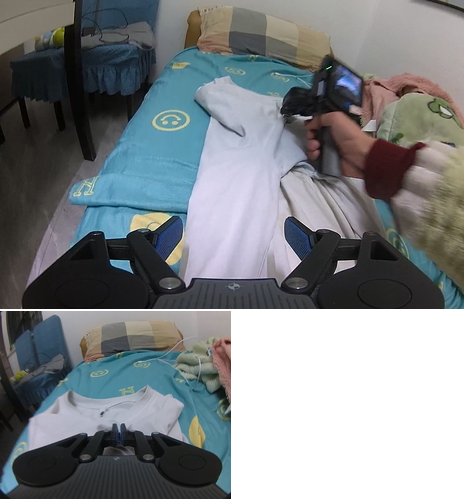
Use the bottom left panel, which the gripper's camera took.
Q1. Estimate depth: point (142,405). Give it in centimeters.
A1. Maybe 18.7 centimeters.

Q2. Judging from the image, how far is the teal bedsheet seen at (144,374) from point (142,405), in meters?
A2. Approximately 0.194 meters.

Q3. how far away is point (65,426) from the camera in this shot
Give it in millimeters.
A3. Roughly 143 millimeters from the viewpoint.

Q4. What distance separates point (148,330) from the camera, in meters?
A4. I'd estimate 0.571 meters.

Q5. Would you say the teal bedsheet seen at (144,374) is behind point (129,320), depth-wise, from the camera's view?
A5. No.

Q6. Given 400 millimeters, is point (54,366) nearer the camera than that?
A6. No.

